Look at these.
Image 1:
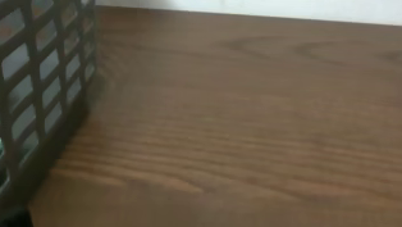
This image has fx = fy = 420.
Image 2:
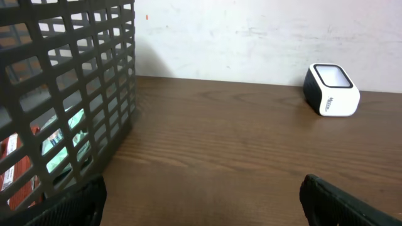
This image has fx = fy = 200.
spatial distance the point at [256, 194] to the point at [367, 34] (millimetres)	524
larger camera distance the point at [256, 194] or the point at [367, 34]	point at [367, 34]
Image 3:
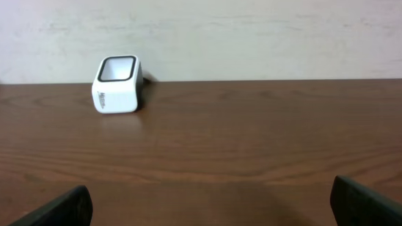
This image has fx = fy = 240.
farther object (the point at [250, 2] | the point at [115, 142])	point at [250, 2]
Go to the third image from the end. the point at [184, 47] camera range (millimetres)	526
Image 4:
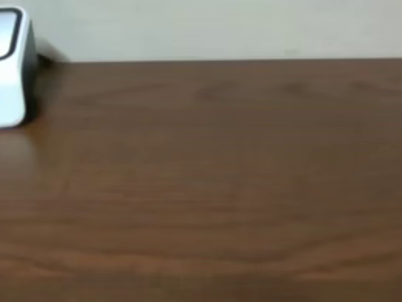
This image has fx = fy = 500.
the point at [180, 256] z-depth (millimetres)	337
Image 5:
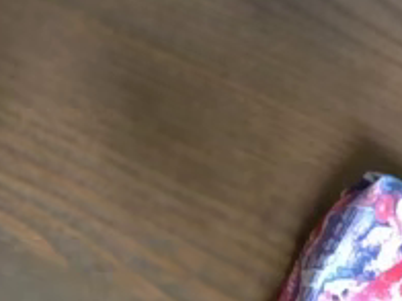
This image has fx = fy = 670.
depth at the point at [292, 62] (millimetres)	427
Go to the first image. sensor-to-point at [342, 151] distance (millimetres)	367
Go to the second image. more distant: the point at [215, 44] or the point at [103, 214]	point at [215, 44]
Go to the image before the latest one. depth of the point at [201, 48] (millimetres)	598
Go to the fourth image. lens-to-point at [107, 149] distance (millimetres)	445
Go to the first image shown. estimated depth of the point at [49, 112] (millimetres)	339
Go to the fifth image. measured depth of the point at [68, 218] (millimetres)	376
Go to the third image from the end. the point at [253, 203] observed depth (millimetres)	285
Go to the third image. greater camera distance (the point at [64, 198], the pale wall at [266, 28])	pale wall at [266, 28]
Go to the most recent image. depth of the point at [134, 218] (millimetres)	383
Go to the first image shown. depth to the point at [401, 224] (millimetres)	304
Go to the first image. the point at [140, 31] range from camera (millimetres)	564
